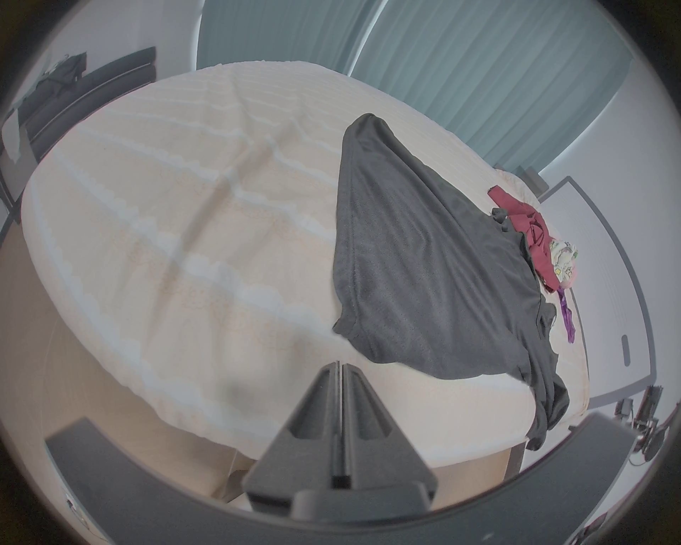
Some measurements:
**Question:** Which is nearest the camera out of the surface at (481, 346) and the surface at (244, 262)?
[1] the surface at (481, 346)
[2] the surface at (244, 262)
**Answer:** 2

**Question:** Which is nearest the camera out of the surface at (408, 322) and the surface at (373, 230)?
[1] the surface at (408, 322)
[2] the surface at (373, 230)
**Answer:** 1

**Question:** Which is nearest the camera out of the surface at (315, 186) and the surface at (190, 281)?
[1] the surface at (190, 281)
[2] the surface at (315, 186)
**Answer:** 1

